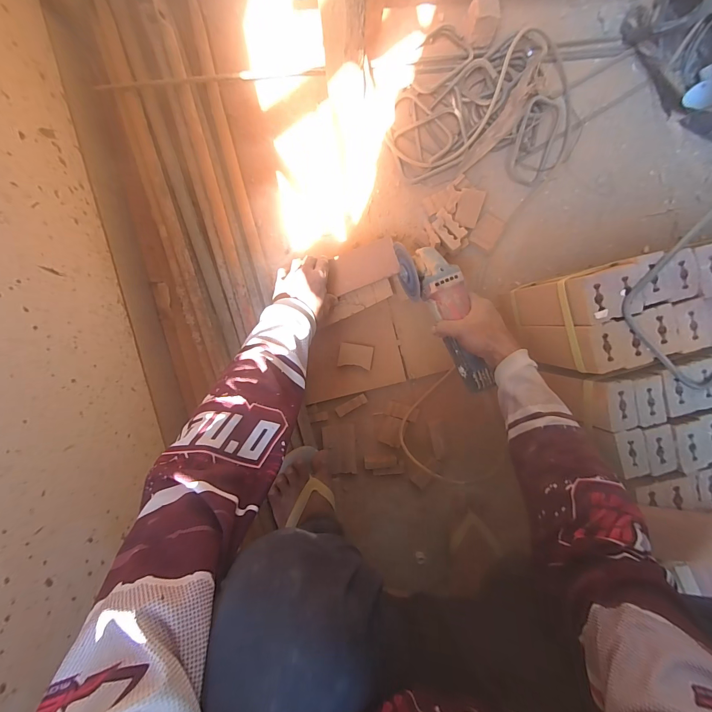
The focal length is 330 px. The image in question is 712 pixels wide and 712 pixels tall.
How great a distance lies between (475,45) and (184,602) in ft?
2.798

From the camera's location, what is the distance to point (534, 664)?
1.135ft

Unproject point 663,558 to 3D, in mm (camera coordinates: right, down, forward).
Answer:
(421, 277, 454)

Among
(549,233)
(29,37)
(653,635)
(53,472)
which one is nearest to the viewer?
(653,635)

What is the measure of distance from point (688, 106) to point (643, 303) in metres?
0.468

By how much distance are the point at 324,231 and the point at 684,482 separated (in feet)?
2.169

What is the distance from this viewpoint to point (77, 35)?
533 millimetres

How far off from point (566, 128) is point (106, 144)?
807mm

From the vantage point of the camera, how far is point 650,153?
2.055ft

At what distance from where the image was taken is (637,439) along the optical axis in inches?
17.00

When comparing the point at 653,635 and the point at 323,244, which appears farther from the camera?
the point at 323,244

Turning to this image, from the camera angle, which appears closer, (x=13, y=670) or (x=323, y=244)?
(x=13, y=670)

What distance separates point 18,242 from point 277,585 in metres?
0.444

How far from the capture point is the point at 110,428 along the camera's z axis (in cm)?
43.2

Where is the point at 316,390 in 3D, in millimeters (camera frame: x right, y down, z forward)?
(-74, 66, 631)

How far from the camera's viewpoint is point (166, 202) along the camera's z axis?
1.819 ft

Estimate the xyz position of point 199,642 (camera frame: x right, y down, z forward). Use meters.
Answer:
(-0.093, 0.171, 0.198)

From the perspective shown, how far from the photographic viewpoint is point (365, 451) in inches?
25.21

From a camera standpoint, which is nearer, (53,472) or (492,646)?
(53,472)

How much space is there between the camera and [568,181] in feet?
2.029

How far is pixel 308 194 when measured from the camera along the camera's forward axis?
61.5cm

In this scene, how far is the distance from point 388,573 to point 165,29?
1.052 metres

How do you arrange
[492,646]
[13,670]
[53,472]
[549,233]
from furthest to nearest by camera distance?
[549,233] > [492,646] > [53,472] > [13,670]
